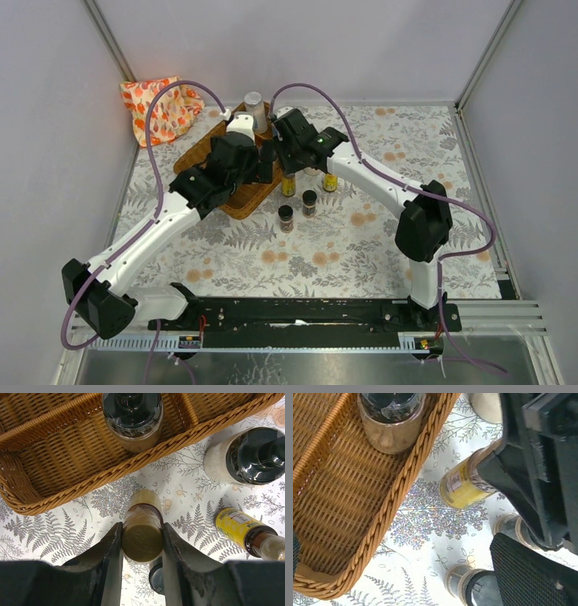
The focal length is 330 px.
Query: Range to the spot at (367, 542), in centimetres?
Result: 31.8 centimeters
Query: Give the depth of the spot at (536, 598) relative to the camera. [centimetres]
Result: 10.6 centimeters
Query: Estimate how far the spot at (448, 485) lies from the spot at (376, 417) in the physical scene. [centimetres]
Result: 9.4 centimeters
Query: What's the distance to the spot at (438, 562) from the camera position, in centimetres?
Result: 38.9 centimeters
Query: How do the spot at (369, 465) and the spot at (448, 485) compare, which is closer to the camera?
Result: the spot at (448, 485)
